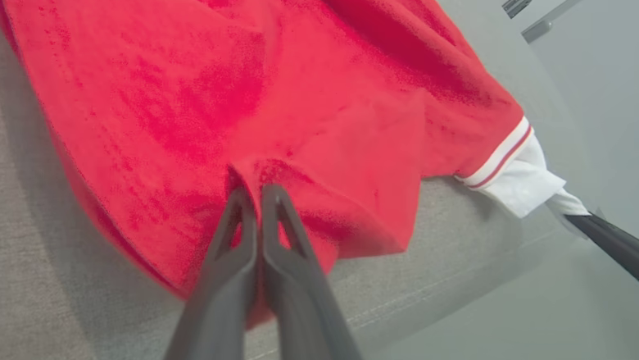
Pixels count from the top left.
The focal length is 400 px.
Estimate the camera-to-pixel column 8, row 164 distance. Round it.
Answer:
About 0.13 m
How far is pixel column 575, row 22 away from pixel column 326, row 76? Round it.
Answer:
About 1.55 m
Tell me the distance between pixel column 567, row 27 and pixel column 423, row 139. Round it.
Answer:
About 1.53 m
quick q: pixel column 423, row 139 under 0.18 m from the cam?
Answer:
Nope
